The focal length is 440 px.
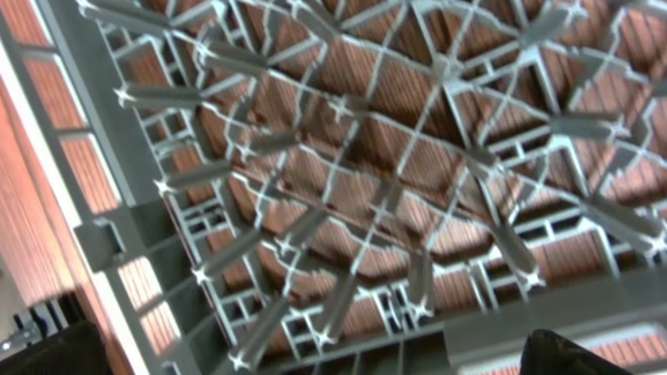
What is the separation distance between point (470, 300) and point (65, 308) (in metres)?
0.331

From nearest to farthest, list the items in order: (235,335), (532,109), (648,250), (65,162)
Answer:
(648,250)
(65,162)
(532,109)
(235,335)

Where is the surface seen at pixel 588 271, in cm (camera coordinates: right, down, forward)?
(16.0, 5.3, 28.1)

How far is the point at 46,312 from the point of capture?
360 millimetres

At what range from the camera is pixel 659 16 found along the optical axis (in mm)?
247

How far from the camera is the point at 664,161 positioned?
0.856ft

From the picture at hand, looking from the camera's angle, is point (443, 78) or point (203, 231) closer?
point (443, 78)

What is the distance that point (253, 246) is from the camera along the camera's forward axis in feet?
0.968

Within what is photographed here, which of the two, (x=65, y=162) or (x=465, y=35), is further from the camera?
(x=465, y=35)

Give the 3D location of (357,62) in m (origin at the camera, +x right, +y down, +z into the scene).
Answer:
(0.015, -0.079, 0.281)

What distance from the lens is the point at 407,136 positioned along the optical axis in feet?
0.930

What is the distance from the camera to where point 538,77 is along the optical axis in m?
0.261

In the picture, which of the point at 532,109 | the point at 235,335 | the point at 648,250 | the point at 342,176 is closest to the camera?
the point at 648,250

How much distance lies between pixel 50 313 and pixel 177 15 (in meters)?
0.270

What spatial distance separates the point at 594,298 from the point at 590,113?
11.0 cm

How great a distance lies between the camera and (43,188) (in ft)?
1.165

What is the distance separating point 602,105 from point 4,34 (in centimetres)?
34.1

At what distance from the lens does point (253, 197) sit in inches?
12.26

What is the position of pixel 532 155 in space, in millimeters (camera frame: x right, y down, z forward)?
(117, -19, 264)

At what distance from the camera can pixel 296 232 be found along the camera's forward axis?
247 millimetres

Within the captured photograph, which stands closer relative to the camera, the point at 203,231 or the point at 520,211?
the point at 520,211

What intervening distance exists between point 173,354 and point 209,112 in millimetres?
162

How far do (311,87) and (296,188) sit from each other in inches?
2.74
